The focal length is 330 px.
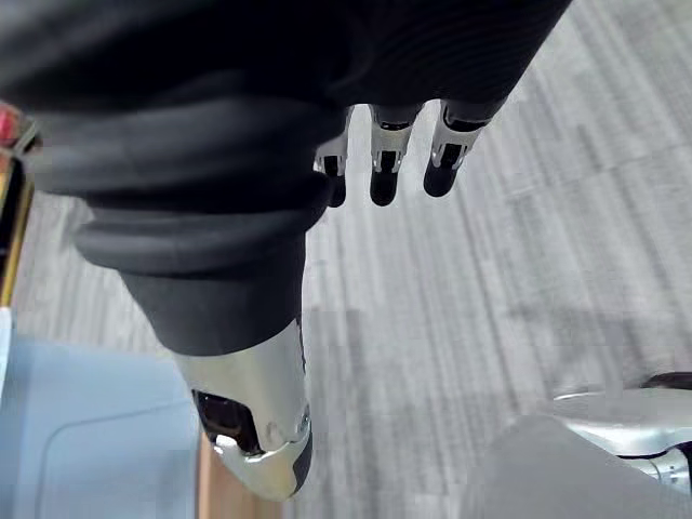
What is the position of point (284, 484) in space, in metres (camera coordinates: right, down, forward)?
(-0.015, 0.061, 0.093)

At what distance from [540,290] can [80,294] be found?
168.6cm

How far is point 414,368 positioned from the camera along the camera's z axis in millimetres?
594

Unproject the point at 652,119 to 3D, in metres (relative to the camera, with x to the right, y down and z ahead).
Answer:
(0.477, -0.228, 0.490)

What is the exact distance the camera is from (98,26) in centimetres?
3.7

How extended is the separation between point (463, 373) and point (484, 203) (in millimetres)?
302

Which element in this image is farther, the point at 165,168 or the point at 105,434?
the point at 105,434

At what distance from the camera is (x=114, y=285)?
1.276 m

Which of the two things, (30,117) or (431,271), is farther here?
(431,271)

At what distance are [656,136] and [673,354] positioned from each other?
316mm

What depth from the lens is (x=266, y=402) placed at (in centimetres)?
7.5

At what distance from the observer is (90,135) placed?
4.7 cm

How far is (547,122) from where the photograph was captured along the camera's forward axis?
1.865ft

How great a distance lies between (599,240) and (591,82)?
27.3cm

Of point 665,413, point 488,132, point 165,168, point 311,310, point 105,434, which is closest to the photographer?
point 165,168

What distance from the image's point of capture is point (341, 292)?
0.715 meters

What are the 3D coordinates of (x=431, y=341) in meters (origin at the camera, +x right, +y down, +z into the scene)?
(0.171, 0.127, 0.589)

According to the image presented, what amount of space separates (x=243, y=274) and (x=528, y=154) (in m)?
0.656

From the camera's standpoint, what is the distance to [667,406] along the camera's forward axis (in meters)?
0.257

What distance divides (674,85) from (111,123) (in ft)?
2.431

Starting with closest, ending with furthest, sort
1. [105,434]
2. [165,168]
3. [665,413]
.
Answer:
[165,168] → [665,413] → [105,434]

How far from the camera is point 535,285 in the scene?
52.6 cm

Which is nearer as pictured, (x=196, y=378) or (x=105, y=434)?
(x=196, y=378)
